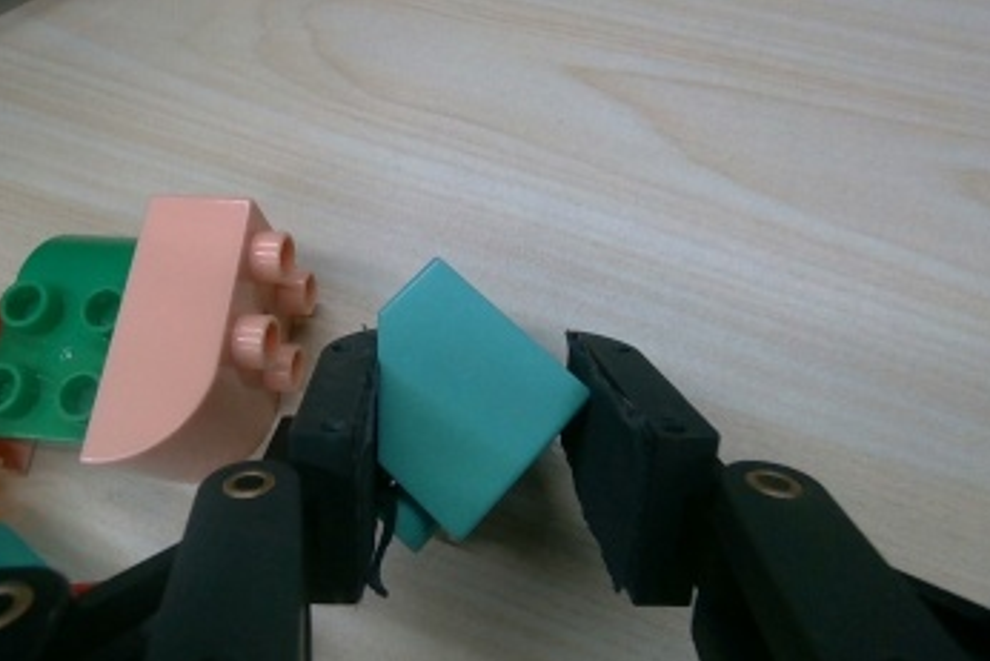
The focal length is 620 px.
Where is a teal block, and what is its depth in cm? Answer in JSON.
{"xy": [467, 399], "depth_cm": 8.9}
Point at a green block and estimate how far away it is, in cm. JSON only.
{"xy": [55, 341], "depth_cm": 11.5}
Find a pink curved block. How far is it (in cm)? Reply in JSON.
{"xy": [178, 341], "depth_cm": 10.0}
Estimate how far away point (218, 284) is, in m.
0.102
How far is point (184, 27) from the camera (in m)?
0.165
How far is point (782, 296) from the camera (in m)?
0.126
